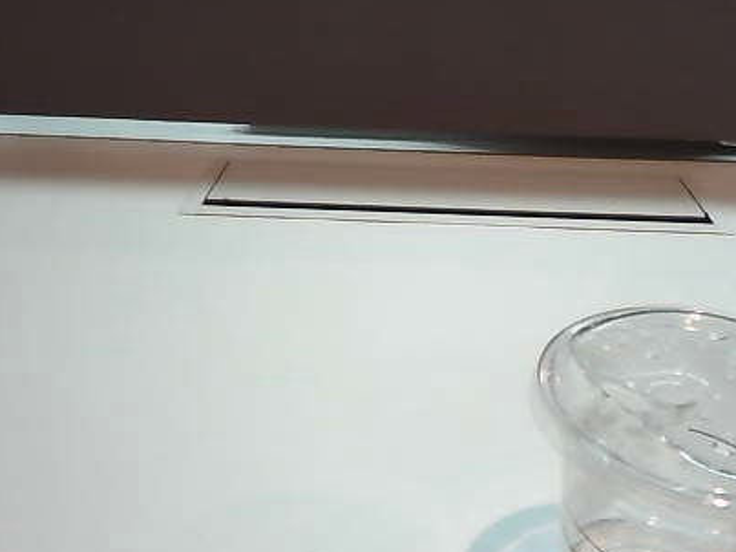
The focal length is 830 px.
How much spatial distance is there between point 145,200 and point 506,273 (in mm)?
299

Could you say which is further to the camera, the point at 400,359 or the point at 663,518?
the point at 400,359

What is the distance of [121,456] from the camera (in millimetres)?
389

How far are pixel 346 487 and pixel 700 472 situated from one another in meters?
0.188

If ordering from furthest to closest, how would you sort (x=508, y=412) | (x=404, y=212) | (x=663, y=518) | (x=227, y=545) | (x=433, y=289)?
(x=404, y=212) → (x=433, y=289) → (x=508, y=412) → (x=227, y=545) → (x=663, y=518)

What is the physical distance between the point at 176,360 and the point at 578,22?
0.449 meters

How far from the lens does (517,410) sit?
413mm

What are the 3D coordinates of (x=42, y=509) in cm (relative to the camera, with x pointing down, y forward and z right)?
(9.8, 35.8, -13.6)

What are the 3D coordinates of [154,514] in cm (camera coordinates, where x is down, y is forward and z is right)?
(10.0, 35.4, -8.9)

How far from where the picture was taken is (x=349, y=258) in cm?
57.2

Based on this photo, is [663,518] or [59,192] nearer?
[663,518]

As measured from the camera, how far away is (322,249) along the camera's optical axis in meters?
0.585

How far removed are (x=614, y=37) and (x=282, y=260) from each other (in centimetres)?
35.2

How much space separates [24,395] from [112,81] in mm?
420

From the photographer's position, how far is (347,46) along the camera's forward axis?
2.390ft

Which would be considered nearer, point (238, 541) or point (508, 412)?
point (238, 541)

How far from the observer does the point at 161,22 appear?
739 mm

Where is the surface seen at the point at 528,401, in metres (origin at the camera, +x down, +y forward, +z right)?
(0.064, 0.420, 0.082)

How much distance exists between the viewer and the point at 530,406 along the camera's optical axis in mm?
416

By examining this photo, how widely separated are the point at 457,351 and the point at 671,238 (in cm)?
23.2

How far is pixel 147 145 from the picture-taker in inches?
31.19

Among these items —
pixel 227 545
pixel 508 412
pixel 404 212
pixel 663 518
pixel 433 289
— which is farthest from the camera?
pixel 404 212

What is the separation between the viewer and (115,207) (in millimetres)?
656
